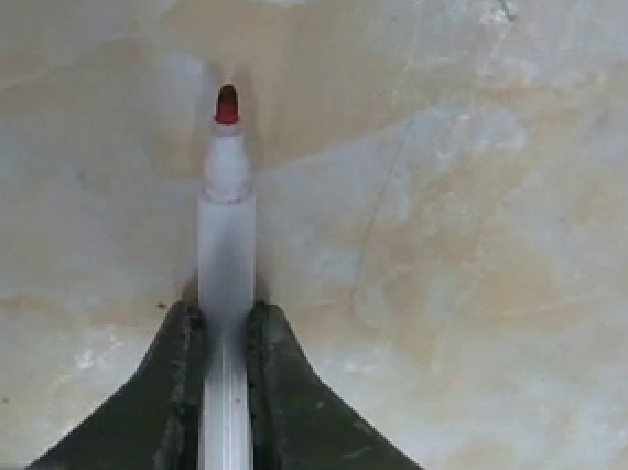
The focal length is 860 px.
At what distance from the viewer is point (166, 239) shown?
0.463 feet

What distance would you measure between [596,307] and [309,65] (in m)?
0.071

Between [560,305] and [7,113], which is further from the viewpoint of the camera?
[560,305]

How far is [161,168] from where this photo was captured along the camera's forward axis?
13.4cm

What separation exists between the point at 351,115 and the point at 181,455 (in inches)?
2.53

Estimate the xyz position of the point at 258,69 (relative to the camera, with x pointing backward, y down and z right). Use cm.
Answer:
(-12.7, -2.4, -0.8)

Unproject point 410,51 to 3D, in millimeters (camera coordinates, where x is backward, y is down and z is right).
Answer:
(-128, -27, 14)

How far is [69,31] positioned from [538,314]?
9.5 centimetres

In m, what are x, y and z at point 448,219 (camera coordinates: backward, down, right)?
(-0.146, -0.003, 0.022)

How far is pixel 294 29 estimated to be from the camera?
124 millimetres

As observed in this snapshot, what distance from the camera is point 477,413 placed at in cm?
17.2

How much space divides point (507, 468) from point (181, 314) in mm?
83

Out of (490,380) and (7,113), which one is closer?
(7,113)

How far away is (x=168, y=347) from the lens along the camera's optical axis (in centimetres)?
12.0

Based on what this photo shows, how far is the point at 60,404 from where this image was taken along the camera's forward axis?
15.8cm

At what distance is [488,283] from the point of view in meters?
0.154

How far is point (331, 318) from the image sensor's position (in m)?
0.154

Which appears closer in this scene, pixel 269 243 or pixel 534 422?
pixel 269 243

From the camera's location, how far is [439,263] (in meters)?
0.151

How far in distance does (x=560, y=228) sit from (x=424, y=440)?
0.052 m

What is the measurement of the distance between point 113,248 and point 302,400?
0.176 ft
